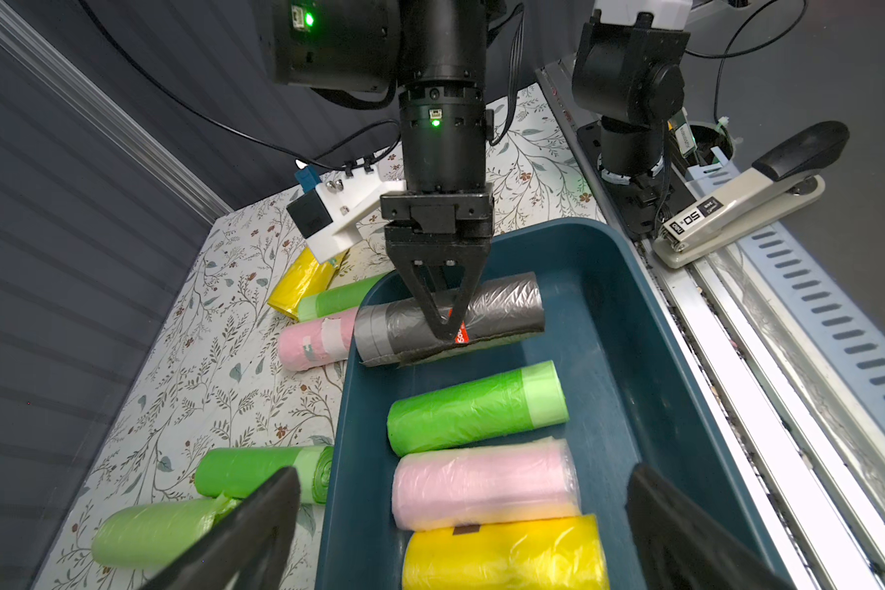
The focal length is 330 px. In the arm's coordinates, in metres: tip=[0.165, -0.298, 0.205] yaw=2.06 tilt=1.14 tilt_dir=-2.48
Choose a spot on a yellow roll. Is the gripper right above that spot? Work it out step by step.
Yellow roll: at (534, 554)
Spot straight below the gripper: (545, 521)
Gap right in the picture: about -0.007 m
Gap up in the picture: about -0.015 m
Picture right, in the arm's axes = (cos(yaw), sin(yaw)) = (cos(2.06), sin(2.06)) = (-0.470, 0.883)
Picture up, in the arm's axes = (-sin(yaw), cos(yaw)) = (-0.883, -0.470)
Move = gap right * picture right + gap up * picture up = -0.007 * (-0.470, 0.883) + (-0.015) * (-0.883, -0.470) = (0.017, 0.001) m
Target = tip + move = (0.165, -0.298) + (0.017, 0.001) = (0.182, -0.297) m
Distance to move = sqrt(0.017^2 + 0.001^2) = 0.017 m
Lined up (within 0.02 m)? 0.017 < 0.02, so yes
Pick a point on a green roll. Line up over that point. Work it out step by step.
Green roll: at (511, 402)
Spot straight below the gripper: (545, 521)
Gap right in the picture: about -0.013 m
Gap up in the picture: about 0.071 m
Picture right, in the arm's axes = (cos(yaw), sin(yaw)) = (cos(2.06), sin(2.06)) = (-0.470, 0.883)
Picture up, in the arm's axes = (-sin(yaw), cos(yaw)) = (-0.883, -0.470)
Move = gap right * picture right + gap up * picture up = -0.013 * (-0.470, 0.883) + 0.071 * (-0.883, -0.470) = (-0.057, -0.045) m
Target = tip + move = (0.165, -0.298) + (-0.057, -0.045) = (0.108, -0.343) m
Distance to move = sqrt((-0.057)^2 + (-0.045)^2) = 0.073 m
Lined up before moving (within 0.02 m)? 0.073 >= 0.02, so no
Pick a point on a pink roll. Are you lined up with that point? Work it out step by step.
Pink roll: at (511, 482)
Spot straight below the gripper: (545, 521)
Gap right in the picture: about -0.016 m
Gap up in the picture: about 0.020 m
Picture right, in the arm's axes = (cos(yaw), sin(yaw)) = (cos(2.06), sin(2.06)) = (-0.470, 0.883)
Picture up, in the arm's axes = (-sin(yaw), cos(yaw)) = (-0.883, -0.470)
Move = gap right * picture right + gap up * picture up = -0.016 * (-0.470, 0.883) + 0.020 * (-0.883, -0.470) = (-0.010, -0.024) m
Target = tip + move = (0.165, -0.298) + (-0.010, -0.024) = (0.155, -0.322) m
Distance to move = sqrt((-0.010)^2 + (-0.024)^2) = 0.026 m
Lined up (within 0.02 m)? 0.026 >= 0.02, so no
